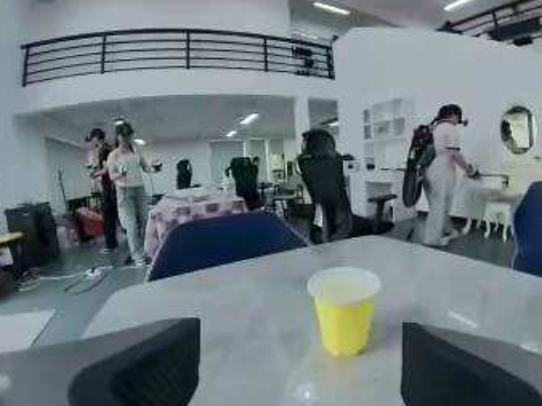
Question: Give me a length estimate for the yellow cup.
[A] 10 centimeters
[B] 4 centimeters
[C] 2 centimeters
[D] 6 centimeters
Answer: [A]

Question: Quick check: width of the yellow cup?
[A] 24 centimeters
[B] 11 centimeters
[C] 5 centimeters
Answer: [C]

